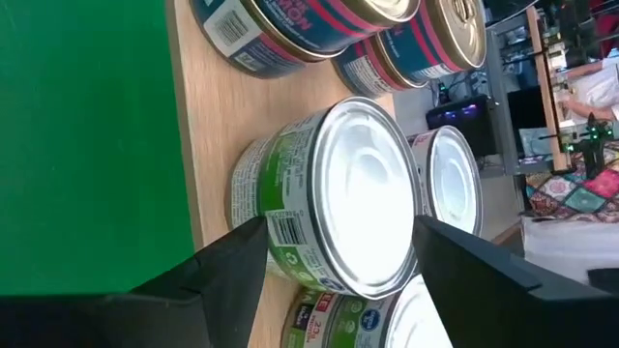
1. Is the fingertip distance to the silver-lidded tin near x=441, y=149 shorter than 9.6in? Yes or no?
Yes.
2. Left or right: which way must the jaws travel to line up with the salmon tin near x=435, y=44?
Right, I think.
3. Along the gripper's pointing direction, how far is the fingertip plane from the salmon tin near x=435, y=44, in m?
0.101m or so.
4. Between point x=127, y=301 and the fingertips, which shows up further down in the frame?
Point x=127, y=301 is further down in the frame.
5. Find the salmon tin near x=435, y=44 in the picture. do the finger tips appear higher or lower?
The finger tips are lower in the picture.
